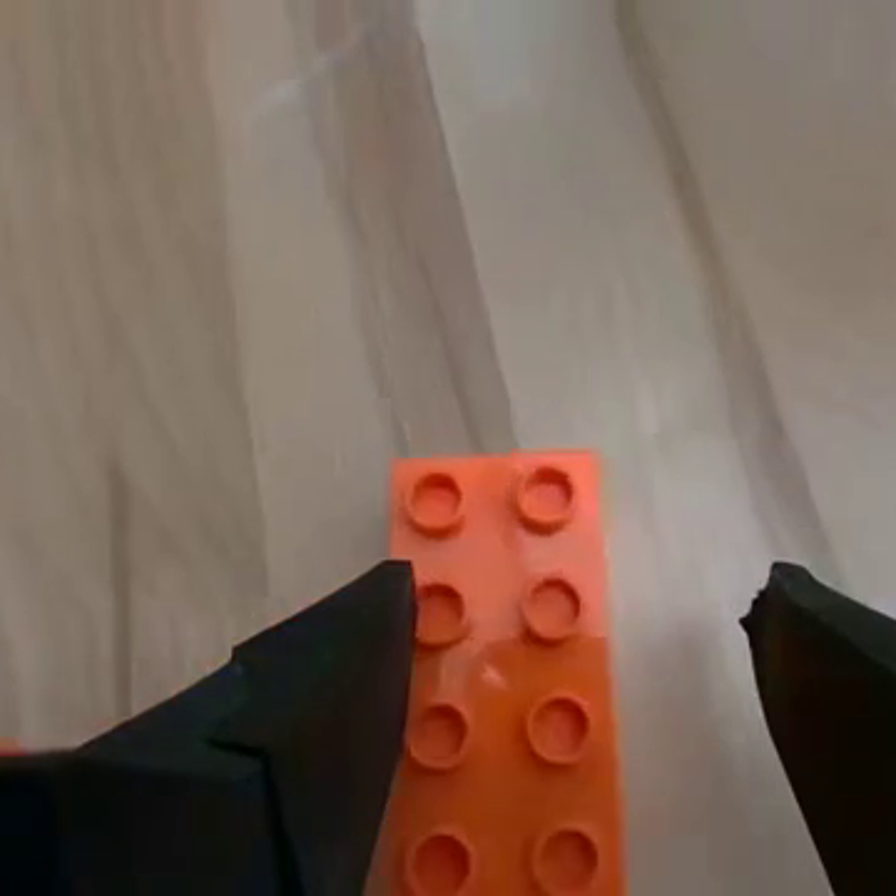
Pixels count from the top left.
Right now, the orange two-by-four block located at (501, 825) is 1.2 in from the gripper tips.
